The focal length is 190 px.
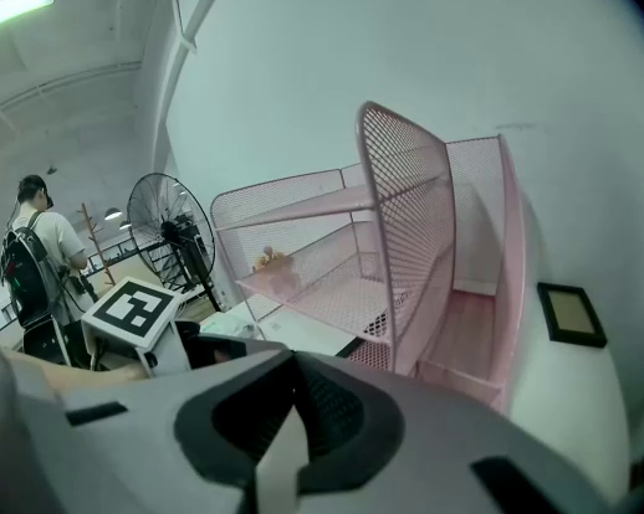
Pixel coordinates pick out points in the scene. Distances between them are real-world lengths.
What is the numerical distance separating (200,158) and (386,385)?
53.28 inches

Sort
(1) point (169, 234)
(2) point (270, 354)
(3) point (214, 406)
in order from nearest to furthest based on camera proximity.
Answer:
(3) point (214, 406) → (2) point (270, 354) → (1) point (169, 234)

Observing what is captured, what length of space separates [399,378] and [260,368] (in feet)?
0.208

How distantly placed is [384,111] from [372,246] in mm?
381

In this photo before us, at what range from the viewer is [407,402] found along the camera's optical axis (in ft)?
0.182

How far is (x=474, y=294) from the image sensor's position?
31.7cm

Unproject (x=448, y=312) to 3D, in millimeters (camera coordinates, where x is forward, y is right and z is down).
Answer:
(296, 225, 95)

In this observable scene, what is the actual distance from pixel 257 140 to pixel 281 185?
46.3 cm

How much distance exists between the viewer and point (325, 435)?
70 millimetres

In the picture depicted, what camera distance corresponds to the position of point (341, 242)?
418 mm

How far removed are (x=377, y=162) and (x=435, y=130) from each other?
0.356 meters

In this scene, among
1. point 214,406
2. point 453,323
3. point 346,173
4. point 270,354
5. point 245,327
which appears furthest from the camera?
point 346,173

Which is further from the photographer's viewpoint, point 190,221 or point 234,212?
point 190,221

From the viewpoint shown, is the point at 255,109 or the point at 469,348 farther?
the point at 255,109

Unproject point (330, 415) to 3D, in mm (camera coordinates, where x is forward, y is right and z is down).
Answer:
(69, 5, 71)

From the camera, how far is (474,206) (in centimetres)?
29.4

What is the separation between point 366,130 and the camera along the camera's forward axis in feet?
0.227

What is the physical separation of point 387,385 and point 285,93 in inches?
26.37

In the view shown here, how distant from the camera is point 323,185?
0.372 m

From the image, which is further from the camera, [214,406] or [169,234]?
[169,234]

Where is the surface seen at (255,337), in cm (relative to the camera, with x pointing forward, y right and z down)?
(36.4, -14.0, 17.2)

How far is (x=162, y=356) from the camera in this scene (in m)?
0.090

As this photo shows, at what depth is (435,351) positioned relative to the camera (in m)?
0.237
